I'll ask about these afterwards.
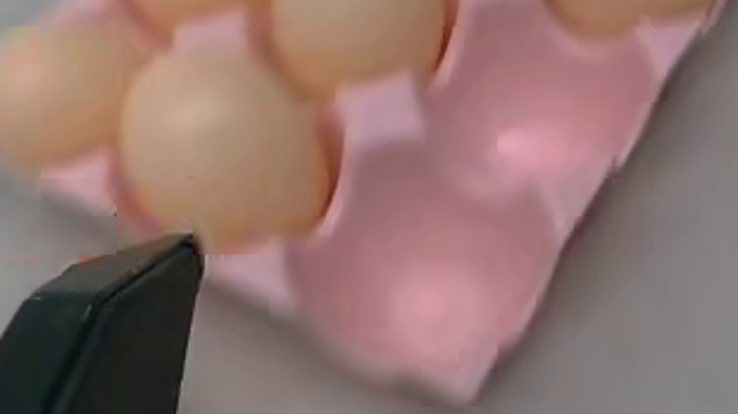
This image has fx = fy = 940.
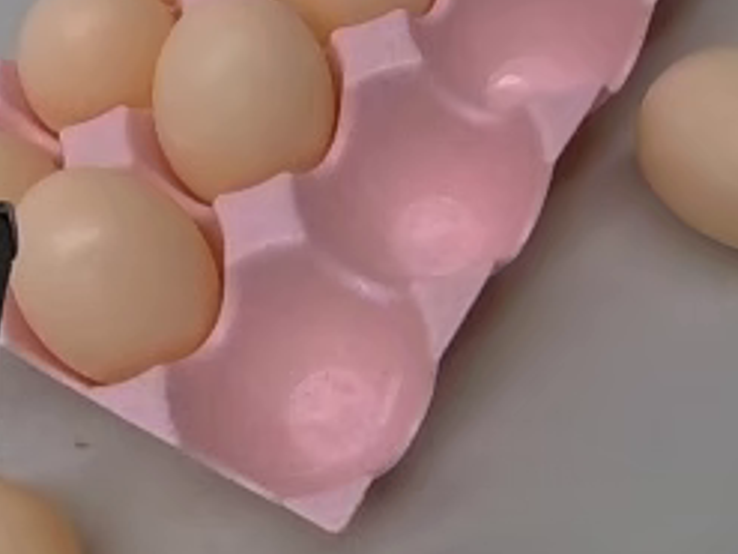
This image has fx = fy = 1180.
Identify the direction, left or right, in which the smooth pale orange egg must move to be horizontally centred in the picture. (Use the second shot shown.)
right

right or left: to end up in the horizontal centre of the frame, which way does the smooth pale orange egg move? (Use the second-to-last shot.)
right

